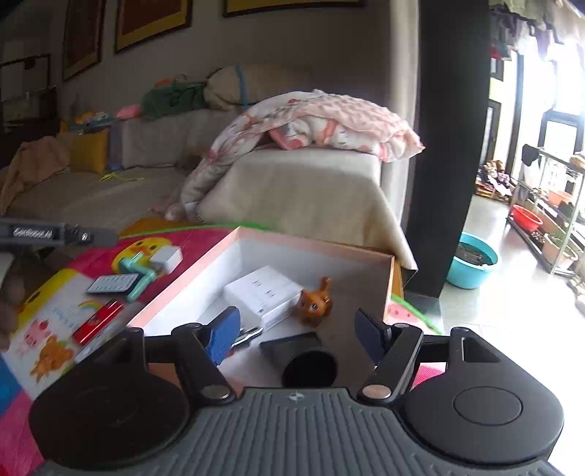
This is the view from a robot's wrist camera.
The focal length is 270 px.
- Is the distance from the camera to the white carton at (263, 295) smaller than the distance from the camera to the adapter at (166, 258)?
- yes
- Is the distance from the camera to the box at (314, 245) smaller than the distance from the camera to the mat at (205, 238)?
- yes
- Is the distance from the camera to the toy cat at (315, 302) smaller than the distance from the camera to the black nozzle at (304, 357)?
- no
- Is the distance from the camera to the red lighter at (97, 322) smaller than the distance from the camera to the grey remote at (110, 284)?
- yes
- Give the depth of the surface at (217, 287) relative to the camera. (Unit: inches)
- approximately 12.4 inches
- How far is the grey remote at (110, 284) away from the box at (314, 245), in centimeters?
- approximately 27.6 centimeters
